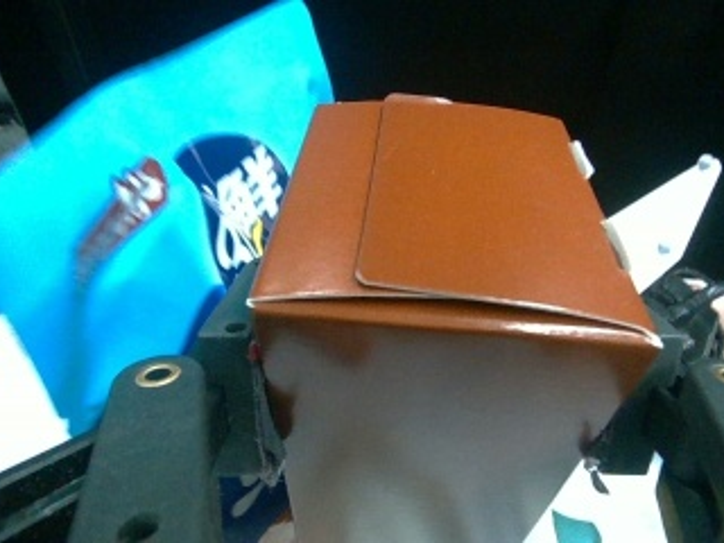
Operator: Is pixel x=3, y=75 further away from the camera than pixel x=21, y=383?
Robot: Yes
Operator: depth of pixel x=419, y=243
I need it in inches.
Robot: 2.7 inches
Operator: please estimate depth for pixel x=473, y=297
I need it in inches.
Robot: 2.4 inches
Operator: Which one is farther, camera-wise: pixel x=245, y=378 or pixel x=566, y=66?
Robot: Pixel x=566, y=66
